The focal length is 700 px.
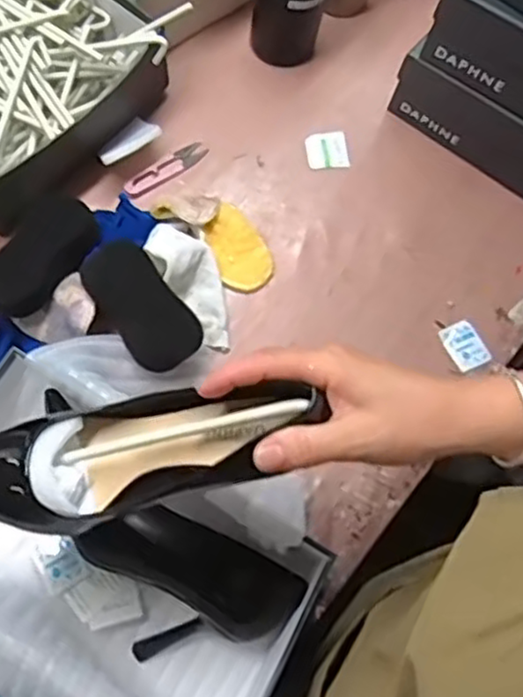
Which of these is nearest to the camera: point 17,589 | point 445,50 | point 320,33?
point 17,589

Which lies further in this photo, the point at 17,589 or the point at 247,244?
the point at 247,244

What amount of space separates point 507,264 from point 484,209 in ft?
0.23

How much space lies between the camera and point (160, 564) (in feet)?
1.81

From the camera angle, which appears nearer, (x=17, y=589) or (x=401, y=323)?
(x=17, y=589)

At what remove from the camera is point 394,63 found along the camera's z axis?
79.3 centimetres

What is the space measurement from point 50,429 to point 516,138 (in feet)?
1.73

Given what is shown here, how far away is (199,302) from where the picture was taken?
0.68 metres

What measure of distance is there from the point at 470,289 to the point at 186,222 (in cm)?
29.1

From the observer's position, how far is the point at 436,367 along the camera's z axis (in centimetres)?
70.1

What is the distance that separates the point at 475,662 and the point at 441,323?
0.45 m

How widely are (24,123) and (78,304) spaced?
0.634 feet

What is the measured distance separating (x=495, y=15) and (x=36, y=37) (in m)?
0.44

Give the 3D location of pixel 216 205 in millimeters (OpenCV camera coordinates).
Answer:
(-46, -146, 689)

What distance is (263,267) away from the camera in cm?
70.4

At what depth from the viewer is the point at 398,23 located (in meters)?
0.82

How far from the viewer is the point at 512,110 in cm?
67.2

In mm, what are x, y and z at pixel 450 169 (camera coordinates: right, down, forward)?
(206, -201, 773)

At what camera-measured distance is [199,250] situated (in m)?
0.67

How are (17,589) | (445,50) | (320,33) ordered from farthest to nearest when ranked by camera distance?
(320,33) > (445,50) > (17,589)

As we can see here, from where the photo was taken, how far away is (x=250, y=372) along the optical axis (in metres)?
0.41

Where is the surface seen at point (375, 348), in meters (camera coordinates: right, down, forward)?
(0.109, -0.005, 0.704)
